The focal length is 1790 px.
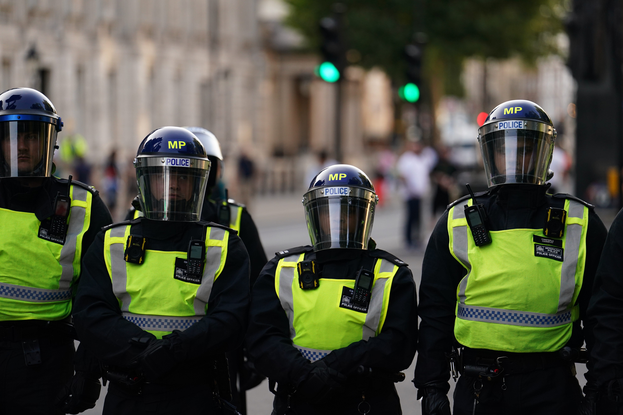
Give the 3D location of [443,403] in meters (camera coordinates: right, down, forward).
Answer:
(0.53, 0.79, 7.19)

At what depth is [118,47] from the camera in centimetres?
6047

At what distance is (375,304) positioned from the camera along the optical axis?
24.5ft

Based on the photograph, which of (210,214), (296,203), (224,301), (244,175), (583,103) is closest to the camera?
(224,301)

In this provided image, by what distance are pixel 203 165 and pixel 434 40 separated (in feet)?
201

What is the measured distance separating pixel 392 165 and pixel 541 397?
66.9 m

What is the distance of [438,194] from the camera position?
108 ft

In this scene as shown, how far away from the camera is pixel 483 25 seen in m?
66.9

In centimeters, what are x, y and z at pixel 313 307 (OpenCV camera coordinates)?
(1, 42, 748)

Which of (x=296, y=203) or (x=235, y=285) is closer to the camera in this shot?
(x=235, y=285)

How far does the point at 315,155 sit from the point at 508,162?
71.8 metres

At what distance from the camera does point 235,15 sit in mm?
76812

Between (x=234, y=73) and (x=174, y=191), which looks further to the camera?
(x=234, y=73)

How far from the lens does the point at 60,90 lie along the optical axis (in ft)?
178

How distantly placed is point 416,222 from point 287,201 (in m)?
33.8

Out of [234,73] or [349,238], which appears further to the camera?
[234,73]

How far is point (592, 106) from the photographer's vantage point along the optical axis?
3237 centimetres

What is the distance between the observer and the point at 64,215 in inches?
327

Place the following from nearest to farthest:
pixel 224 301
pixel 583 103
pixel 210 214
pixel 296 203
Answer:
pixel 224 301
pixel 210 214
pixel 583 103
pixel 296 203

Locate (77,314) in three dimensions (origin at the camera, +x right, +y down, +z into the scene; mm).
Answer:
(-987, 452, 7543)

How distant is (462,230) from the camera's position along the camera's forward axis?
7.52m

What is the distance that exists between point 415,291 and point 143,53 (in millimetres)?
56496

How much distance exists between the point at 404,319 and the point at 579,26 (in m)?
21.9
